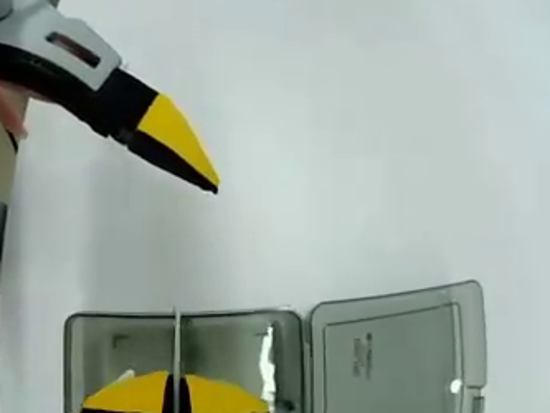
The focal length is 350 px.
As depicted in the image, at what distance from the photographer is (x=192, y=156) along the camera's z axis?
0.476ft

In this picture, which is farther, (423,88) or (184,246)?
(423,88)

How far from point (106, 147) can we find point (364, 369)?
0.720 feet

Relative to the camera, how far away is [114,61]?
127 millimetres

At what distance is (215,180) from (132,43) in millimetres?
196

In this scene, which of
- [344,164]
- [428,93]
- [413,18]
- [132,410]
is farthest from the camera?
[413,18]

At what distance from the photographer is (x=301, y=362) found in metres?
0.15

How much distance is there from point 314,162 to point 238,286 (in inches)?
3.79

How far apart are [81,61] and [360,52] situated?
0.24m

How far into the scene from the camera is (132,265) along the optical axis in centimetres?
19.8

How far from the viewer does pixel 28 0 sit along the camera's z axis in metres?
0.10

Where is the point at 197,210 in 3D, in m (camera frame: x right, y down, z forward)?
(-0.049, 0.003, 0.215)

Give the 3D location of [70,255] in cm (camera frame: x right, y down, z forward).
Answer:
(-13.0, 3.2, 19.5)

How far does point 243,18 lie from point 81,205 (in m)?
0.21

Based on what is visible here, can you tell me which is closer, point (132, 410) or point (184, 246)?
point (132, 410)

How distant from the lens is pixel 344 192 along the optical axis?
230 mm

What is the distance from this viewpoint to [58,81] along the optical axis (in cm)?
11.6

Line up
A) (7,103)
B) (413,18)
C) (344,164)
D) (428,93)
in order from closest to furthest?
(7,103)
(344,164)
(428,93)
(413,18)

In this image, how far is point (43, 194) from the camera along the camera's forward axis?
20.8cm

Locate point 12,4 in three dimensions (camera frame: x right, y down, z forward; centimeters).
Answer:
(-10.0, -8.8, 9.6)

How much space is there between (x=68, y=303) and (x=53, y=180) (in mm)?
91

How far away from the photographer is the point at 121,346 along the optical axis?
18.0 centimetres

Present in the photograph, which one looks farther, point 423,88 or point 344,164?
point 423,88
